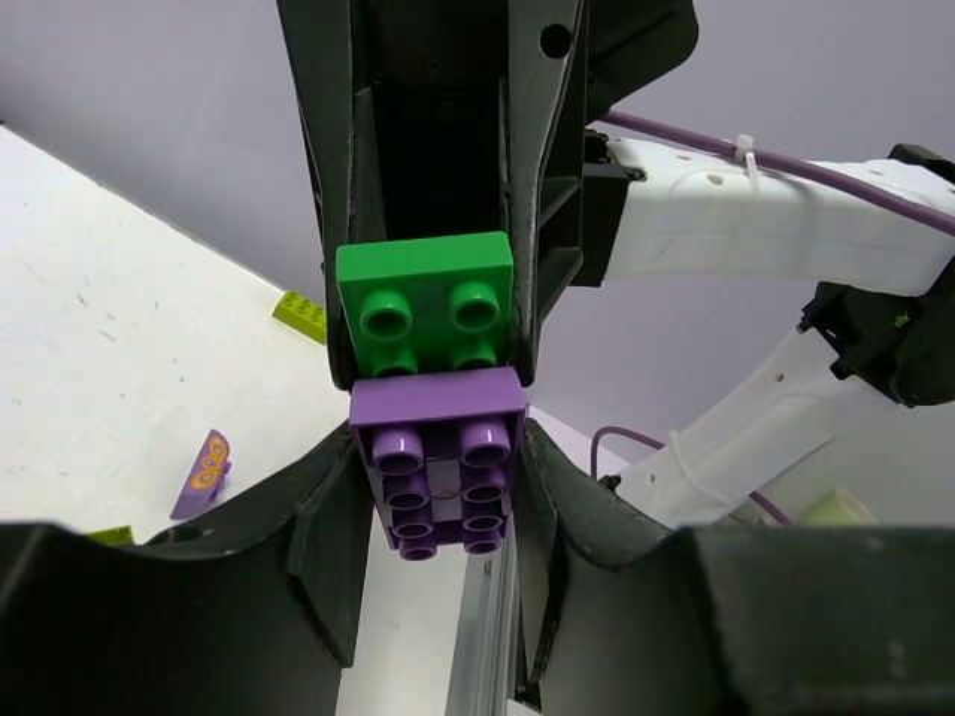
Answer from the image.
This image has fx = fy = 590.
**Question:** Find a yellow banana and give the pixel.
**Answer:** No yellow banana in view.

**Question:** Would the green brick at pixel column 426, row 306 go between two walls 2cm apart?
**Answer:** No.

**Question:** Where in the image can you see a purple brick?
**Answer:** column 440, row 478

